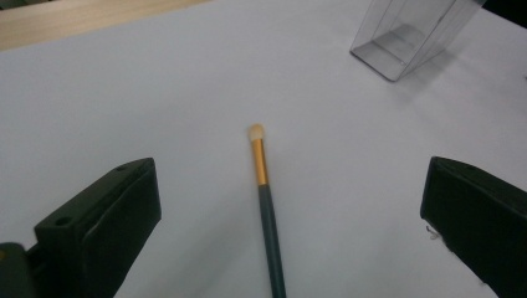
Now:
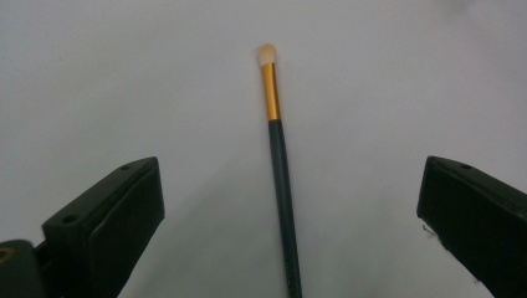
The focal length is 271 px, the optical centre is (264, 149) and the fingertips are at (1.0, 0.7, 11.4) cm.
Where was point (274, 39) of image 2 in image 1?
[262, 120]
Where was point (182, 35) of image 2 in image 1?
[184, 116]
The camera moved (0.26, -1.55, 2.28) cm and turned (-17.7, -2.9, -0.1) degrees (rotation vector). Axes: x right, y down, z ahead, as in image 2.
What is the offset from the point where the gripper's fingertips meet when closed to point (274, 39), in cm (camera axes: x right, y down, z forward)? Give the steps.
Match in image 1: (262, 120)
Lens distortion: small, but there's too little parallax to triangulate reliably
Depth ≈ 16.8 cm
Right of the camera = (x − centre x) × depth ÷ focal length = (274 − 264) × 16.8 ÷ 271 = 0.6 cm
Down from the camera = (y − centre y) × depth ÷ focal length = (39 − 149) × 16.8 ÷ 271 = -6.8 cm
Offset = (right, down, depth) − fingertips = (0.6, -6.8, 16.8) − (1.0, 0.7, 11.4) = (-0.4, -7.5, 5.4) cm
Between the fingers? no
